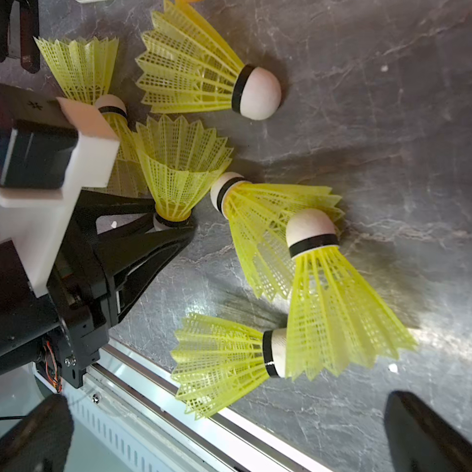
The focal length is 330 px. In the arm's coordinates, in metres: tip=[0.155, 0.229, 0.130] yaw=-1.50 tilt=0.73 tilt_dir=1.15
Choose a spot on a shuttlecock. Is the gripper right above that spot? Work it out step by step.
Shuttlecock: pixel (179, 168)
Spot straight below the gripper: (325, 328)
Error right in the image ≈ -0.103 m
Error up in the image ≈ 0.068 m
Image right, in the arm's axes = (cos(yaw), sin(yaw)) = (cos(-1.50), sin(-1.50)) = (0.071, -0.997)
Image up, in the arm's axes = (-sin(yaw), cos(yaw)) = (0.997, 0.071)
Move = error right * image right + error up * image up = -0.103 * (0.071, -0.997) + 0.068 * (0.997, 0.071) = (0.060, 0.108) m
Target = tip + move = (0.155, 0.229) + (0.060, 0.108) = (0.215, 0.337) m
Length of the move = sqrt(0.060^2 + 0.108^2) = 0.124 m
Lined up (within 0.02 m)? 0.124 >= 0.02, so no
